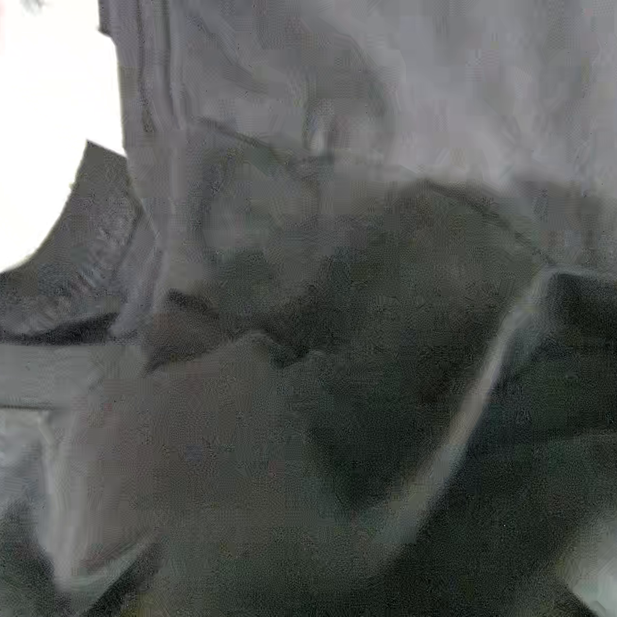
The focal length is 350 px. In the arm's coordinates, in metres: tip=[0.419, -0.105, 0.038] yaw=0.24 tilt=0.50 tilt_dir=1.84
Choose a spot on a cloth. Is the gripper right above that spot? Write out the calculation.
Cloth: at (463, 157)
Going straight down, the gripper lands at: (331, 478)
Gap right in the picture ~ 0.042 m
Gap up in the picture ~ 0.097 m
Picture right, in the arm's axes = (cos(yaw), sin(yaw)) = (cos(0.24), sin(0.24)) = (0.971, 0.238)
Picture up, in the arm's axes = (-sin(yaw), cos(yaw)) = (-0.238, 0.971)
Move = gap right * picture right + gap up * picture up = 0.042 * (0.971, 0.238) + 0.097 * (-0.238, 0.971) = (0.018, 0.104) m
New position = tip + move = (0.419, -0.105) + (0.018, 0.104) = (0.437, -0.001) m
Length of the move = sqrt(0.018**2 + 0.104**2) = 0.106 m
Lined up (within 0.02 m)? 0.106 >= 0.02, so no
